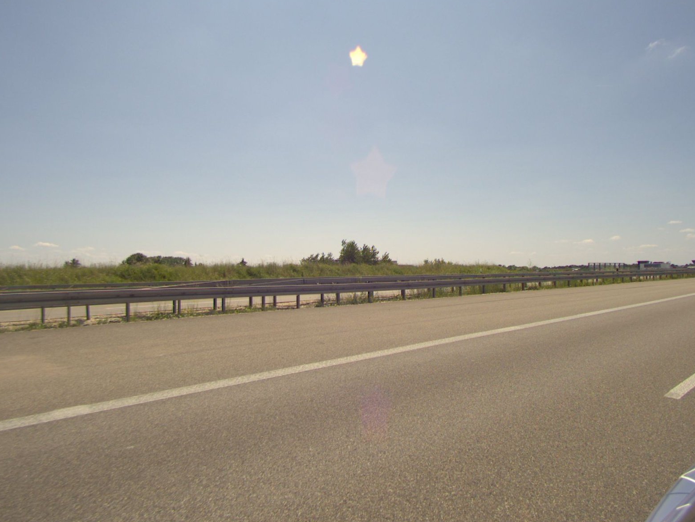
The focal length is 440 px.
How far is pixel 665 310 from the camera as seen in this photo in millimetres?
13396

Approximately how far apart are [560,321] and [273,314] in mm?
7334

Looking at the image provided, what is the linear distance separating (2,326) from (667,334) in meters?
14.7

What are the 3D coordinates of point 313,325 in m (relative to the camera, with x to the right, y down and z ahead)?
(-0.77, 1.41, 10.03)

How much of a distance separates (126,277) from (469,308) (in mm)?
19999

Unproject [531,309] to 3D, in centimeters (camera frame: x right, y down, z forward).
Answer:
(563, 142, 1363)

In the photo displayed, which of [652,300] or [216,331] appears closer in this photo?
[216,331]

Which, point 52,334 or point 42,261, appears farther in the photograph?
point 42,261

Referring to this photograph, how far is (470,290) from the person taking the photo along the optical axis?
22.5m

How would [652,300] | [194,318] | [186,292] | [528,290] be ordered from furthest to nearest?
[528,290]
[652,300]
[186,292]
[194,318]

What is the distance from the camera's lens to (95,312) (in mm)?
13907

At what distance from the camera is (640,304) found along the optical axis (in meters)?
15.3

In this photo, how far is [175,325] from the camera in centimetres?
995

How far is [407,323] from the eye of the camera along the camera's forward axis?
413 inches

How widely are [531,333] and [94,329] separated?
30.3 ft

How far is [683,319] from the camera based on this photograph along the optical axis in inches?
443

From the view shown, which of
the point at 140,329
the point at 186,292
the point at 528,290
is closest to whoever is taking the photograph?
the point at 140,329

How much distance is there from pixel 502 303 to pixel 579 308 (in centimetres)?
243

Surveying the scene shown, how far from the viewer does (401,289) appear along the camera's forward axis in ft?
62.1

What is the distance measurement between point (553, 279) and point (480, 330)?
21.8m

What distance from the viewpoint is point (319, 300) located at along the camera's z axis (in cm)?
1722

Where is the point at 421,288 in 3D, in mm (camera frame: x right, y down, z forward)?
(3266, 1161, 19584)
